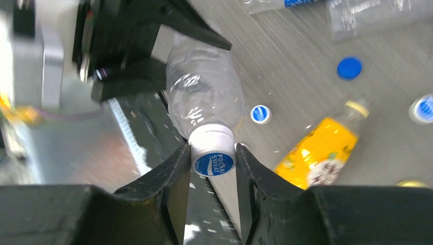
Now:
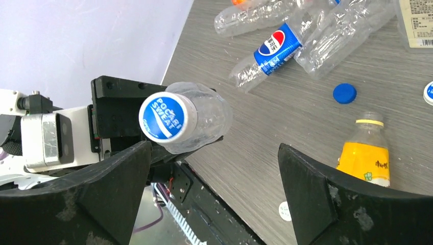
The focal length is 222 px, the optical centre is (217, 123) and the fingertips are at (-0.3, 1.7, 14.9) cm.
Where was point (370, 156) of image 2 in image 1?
[343, 140]
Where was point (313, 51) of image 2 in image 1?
[349, 8]
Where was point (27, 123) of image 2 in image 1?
out of view
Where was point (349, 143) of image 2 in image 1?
[329, 120]
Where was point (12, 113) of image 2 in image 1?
out of view
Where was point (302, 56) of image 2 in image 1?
[336, 8]
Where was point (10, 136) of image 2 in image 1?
out of view
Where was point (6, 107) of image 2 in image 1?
out of view
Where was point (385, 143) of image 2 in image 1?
[358, 132]
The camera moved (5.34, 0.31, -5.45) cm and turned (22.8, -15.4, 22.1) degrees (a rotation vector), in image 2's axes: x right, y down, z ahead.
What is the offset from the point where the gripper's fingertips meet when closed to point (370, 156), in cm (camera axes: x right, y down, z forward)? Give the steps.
Match in image 1: (343, 140)
Lens distortion: small
Corrected for the turn = (343, 140) rotated by (-22.8, 15.4, -22.1) degrees = (469, 168)
Parallax in x = 469 - 370 = 99 px
Pixels from centre = 469 - 217 = 252 px
Depth = (focal length · move right - pixels from centre · move ahead) / parallax = (222 · 5.34 - 252 · (-5.45)) / 99 = (1185.48 - (-1373.4)) / 99 = 2558.88 / 99 = 25.8 cm
Right of the camera ≈ 18.0 cm
Down from the camera ≈ 3.9 cm
From the fingertips = (right, down, depth) - fingertips = (18.0, 3.9, 25.8) - (-0.3, 1.7, 14.9) = (18.3, 2.2, 10.9) cm
Between the fingers? no
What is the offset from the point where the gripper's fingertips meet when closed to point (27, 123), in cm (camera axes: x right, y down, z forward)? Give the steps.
Match in image 1: out of view, so can't triangulate
Depth ≈ 16.8 cm
Right of the camera ≈ -14.6 cm
Down from the camera ≈ 0.0 cm
From the fingertips = (right, down, depth) - fingertips = (-14.6, 0.0, 16.8) - (-0.3, 1.7, 14.9) = (-14.3, -1.7, 1.9) cm
Between the fingers? no
